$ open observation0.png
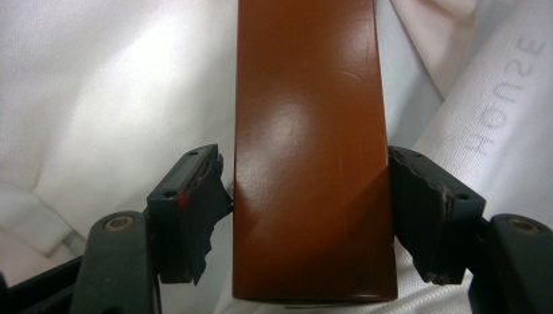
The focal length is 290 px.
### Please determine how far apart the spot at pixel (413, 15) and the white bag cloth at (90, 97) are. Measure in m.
~0.181 meters

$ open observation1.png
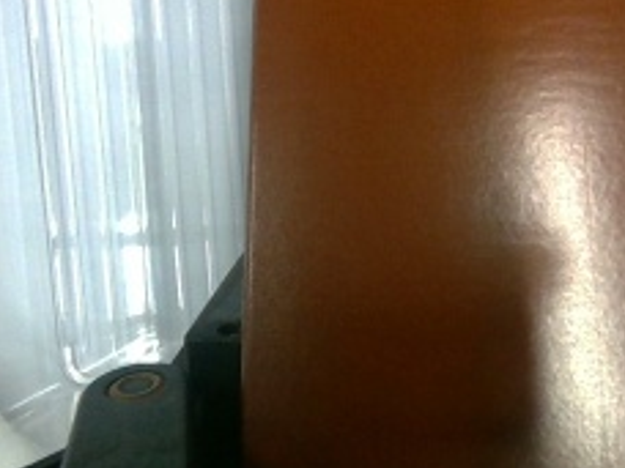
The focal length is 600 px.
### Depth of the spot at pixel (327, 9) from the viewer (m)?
~0.071 meters

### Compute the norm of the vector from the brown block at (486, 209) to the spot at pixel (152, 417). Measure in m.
~0.046 meters

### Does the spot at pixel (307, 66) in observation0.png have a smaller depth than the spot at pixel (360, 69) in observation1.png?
nope

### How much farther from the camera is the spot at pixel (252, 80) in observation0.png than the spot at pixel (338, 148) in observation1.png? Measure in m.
0.022 meters

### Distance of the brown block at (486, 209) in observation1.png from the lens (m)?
~0.066 meters

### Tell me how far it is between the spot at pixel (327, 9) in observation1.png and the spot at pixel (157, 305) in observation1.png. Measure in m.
~0.153 meters

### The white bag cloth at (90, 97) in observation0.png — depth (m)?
~0.153 meters

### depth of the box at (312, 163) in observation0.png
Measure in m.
~0.087 meters

